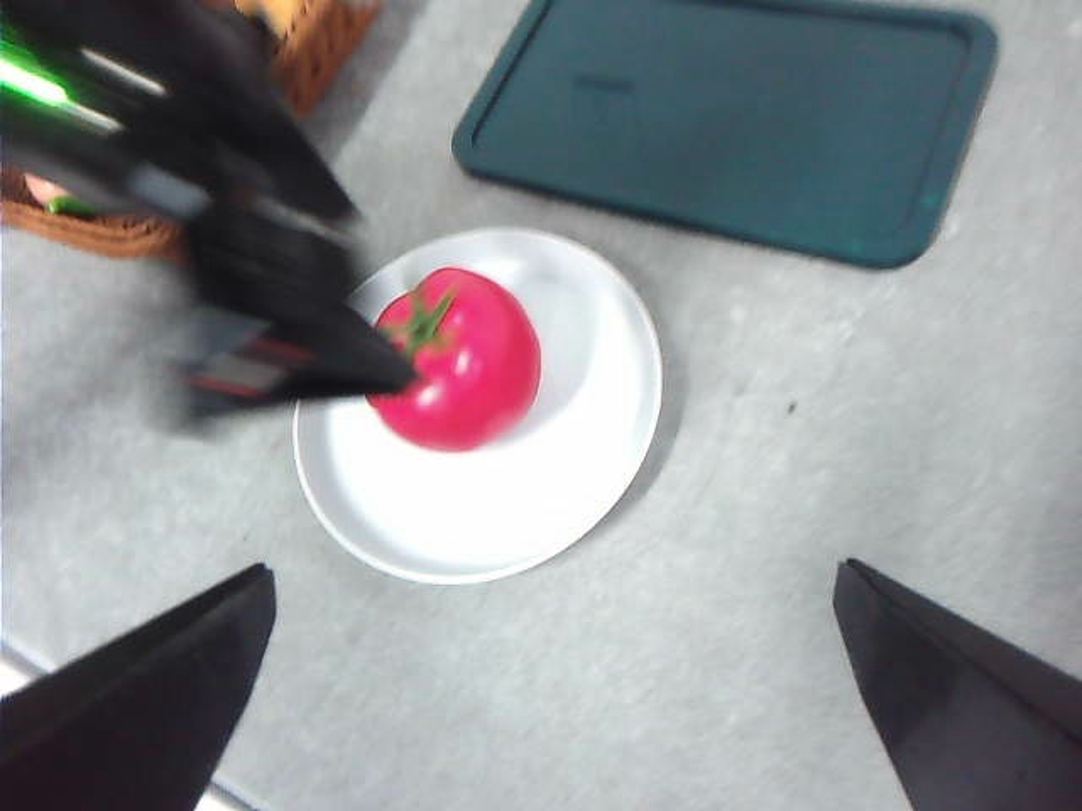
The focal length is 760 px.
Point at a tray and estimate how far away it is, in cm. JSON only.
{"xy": [744, 119], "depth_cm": 41.0}
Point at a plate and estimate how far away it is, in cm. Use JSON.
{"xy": [592, 440], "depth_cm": 35.8}
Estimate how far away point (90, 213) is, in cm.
44.2
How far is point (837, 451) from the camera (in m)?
0.334
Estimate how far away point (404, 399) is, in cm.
32.8
